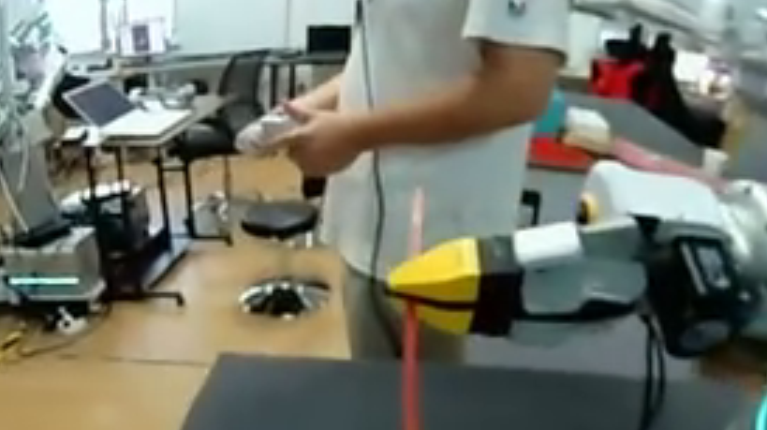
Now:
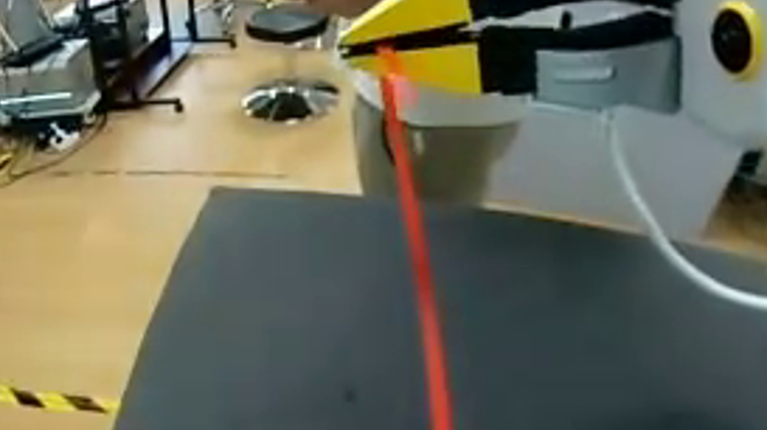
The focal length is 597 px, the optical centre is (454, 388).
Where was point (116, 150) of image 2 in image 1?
[121, 338]
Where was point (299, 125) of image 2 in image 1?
[294, 320]
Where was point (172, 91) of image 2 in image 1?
[173, 285]
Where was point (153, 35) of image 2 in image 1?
[154, 230]
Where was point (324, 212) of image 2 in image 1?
[322, 370]
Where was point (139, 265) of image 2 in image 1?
out of view
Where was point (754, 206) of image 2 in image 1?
[734, 357]
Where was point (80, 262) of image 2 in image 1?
out of view
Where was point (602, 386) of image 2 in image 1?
out of view
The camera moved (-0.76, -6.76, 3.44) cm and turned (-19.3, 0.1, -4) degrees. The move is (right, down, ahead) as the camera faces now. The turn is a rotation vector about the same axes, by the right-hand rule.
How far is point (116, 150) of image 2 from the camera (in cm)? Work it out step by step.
Same point in image 1: (121, 338)
Lens distortion: too large to triangulate
Depth by eye ≈ 181.8 cm
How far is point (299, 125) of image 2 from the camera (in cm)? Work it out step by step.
Same point in image 1: (294, 320)
Lens distortion: too large to triangulate
Depth by eye ≈ 201.1 cm
